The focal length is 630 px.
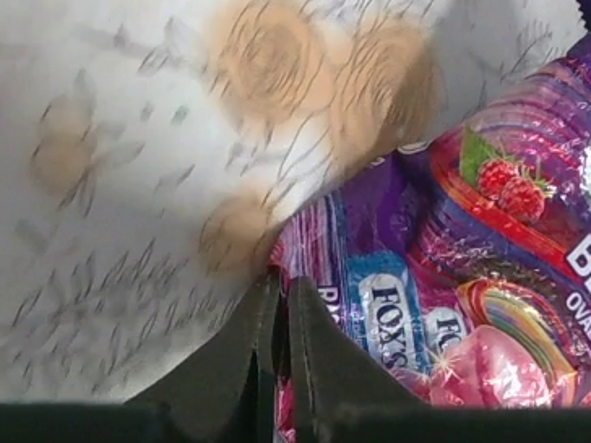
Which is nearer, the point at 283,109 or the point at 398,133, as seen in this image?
the point at 283,109

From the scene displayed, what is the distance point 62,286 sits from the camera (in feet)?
0.392

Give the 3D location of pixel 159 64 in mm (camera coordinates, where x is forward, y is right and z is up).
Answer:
(122, -26, 31)

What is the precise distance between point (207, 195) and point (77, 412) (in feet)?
0.341

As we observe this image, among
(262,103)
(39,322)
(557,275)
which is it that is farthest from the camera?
(557,275)

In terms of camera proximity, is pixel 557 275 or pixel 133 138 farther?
pixel 557 275

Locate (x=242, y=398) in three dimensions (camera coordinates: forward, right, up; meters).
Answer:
(0.079, -0.007, -0.022)

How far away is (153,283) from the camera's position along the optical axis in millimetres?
133

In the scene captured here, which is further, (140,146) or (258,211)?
(258,211)

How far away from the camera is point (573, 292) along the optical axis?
16.4 cm

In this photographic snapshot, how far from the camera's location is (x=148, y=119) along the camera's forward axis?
123mm

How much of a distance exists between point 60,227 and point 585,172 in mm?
127

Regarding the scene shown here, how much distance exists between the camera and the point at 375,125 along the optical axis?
16.7 cm

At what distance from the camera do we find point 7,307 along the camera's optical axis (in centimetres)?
11.4

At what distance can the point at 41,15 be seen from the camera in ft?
0.346

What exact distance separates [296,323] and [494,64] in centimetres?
12.5

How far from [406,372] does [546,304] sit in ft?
0.143

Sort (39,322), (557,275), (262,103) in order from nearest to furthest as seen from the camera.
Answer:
(39,322) < (262,103) < (557,275)

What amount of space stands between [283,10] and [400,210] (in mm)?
56

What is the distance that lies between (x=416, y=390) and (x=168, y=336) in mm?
58

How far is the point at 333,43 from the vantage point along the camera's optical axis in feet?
0.494

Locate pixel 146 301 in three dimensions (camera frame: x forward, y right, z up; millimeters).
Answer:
(133, -31, -17)

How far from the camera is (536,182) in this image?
0.158 metres
